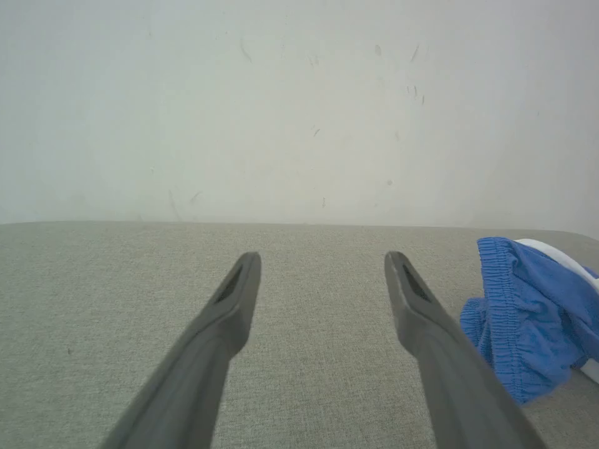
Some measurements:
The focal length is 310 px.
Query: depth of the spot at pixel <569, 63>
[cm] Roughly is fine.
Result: 51cm
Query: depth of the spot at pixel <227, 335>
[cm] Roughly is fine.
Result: 8cm
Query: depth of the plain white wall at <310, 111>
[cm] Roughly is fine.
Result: 51cm
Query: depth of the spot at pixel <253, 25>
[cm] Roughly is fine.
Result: 45cm
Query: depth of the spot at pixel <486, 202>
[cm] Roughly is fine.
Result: 63cm
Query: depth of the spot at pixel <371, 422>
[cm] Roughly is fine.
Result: 19cm
